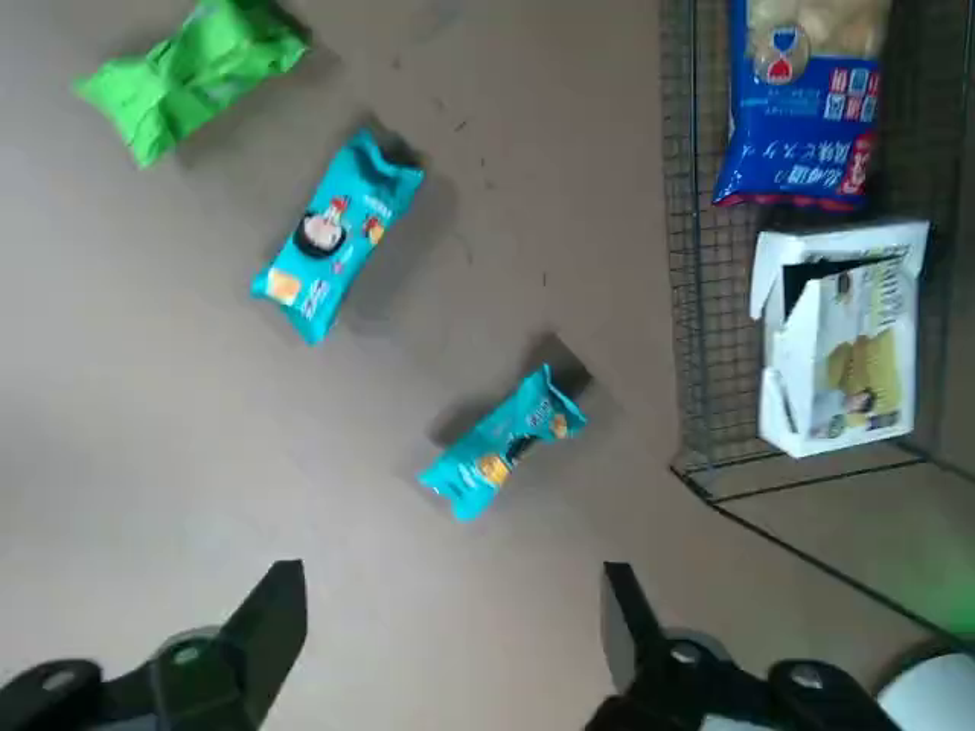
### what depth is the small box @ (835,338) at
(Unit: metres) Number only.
0.391

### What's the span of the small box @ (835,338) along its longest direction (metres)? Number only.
0.156

